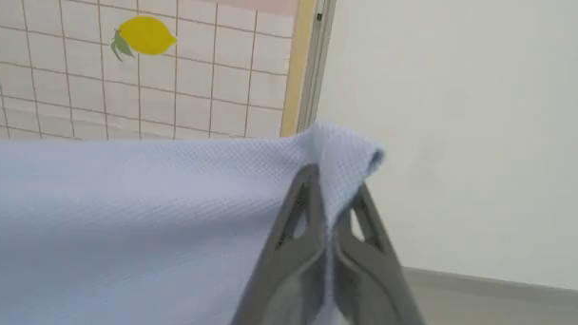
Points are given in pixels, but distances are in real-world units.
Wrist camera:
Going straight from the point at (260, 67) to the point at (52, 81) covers 30 centimetres.
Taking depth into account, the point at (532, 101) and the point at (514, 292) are 53 centimetres apart.
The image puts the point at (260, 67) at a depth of 63 centimetres.
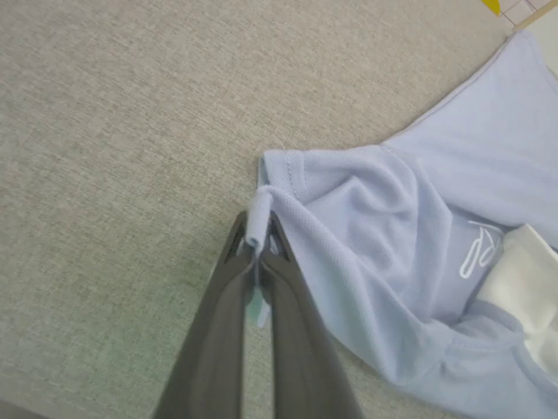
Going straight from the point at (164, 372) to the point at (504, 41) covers 40 centimetres.
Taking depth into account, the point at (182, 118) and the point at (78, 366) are 11 centimetres apart.
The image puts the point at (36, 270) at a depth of 10 centimetres.
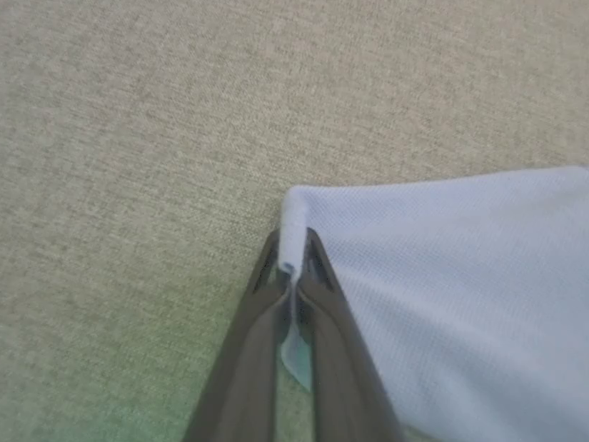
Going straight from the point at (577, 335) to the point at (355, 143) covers 10 centimetres.
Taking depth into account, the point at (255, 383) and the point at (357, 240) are 6 centimetres apart.
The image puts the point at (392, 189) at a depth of 12 centimetres.
